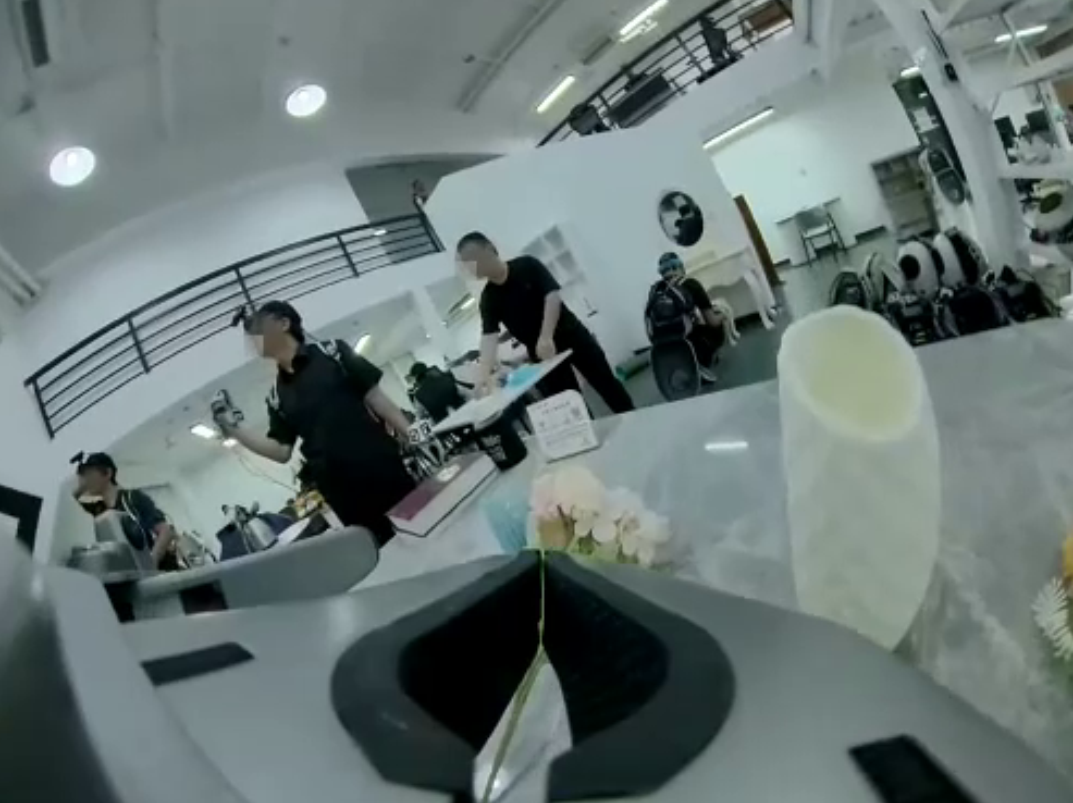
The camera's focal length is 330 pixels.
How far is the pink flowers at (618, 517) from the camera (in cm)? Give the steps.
Actual size ≈ 11.6 cm
Opposite edges: (532, 500), (669, 527)
Size in pixels = √((669 - 532)² + (527 - 500)²) = 140 px
Distance = focal length · actual size / size in pixels = 330 · 11.6 / 140 = 27.3 cm
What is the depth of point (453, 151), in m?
5.48
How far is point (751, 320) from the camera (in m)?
2.90
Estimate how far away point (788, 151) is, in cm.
340.6
